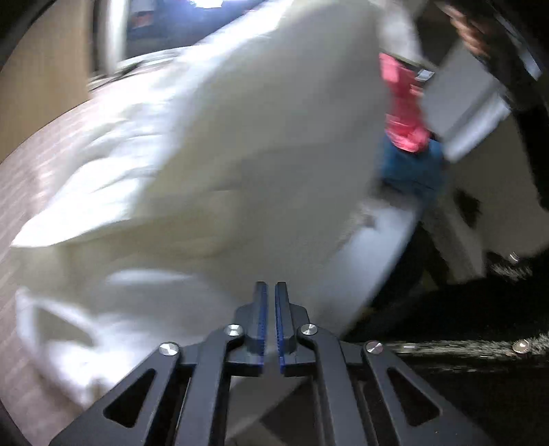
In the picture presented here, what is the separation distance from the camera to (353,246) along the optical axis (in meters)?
0.28

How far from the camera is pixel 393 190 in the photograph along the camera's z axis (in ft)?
1.23

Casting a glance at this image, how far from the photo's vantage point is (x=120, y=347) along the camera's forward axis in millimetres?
142

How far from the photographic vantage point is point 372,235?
302 millimetres

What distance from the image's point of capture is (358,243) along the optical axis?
287 mm

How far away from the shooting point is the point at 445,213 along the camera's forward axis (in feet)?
2.69

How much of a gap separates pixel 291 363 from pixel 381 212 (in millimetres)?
331

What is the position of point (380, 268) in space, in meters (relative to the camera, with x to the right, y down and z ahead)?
(0.159, 0.057, 0.278)

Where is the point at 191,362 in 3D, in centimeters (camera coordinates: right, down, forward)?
(-2.9, 4.9, 6.3)

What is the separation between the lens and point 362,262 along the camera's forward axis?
10.75 inches

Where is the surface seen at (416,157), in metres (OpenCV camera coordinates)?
(0.281, -0.141, 0.326)

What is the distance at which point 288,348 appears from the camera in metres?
0.07

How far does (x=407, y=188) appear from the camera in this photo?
0.38 metres
